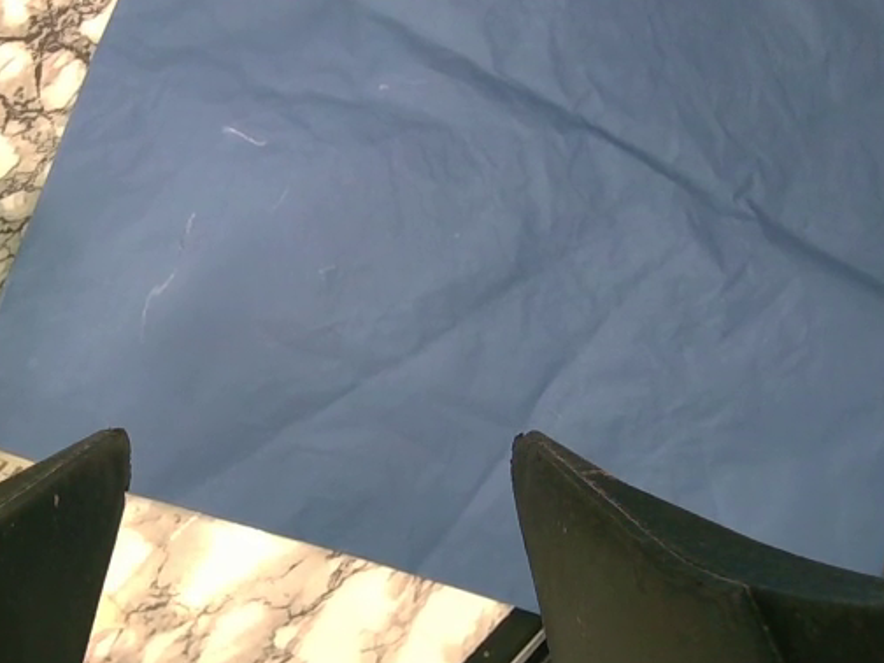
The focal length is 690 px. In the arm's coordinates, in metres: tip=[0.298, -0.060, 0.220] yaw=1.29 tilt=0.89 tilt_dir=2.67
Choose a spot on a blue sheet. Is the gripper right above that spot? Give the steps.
Blue sheet: pixel (406, 199)
Going straight down, the gripper lands at: (242, 394)
Offset right in the picture ≈ 0.085 m
Offset up in the picture ≈ 0.100 m
Picture right, in the arm's axes = (cos(yaw), sin(yaw)) = (cos(1.29), sin(1.29)) = (0.277, 0.961)
Picture up, in the arm's axes = (-sin(yaw), cos(yaw)) = (-0.961, 0.277)
Move = offset right * picture right + offset up * picture up = 0.085 * (0.277, 0.961) + 0.100 * (-0.961, 0.277) = (-0.073, 0.109) m
Goal = tip + move = (0.298, -0.060) + (-0.073, 0.109) = (0.225, 0.049) m
Length of the move = sqrt((-0.073)^2 + 0.109^2) = 0.131 m
Lined up (within 0.02 m)? 0.131 >= 0.02, so no
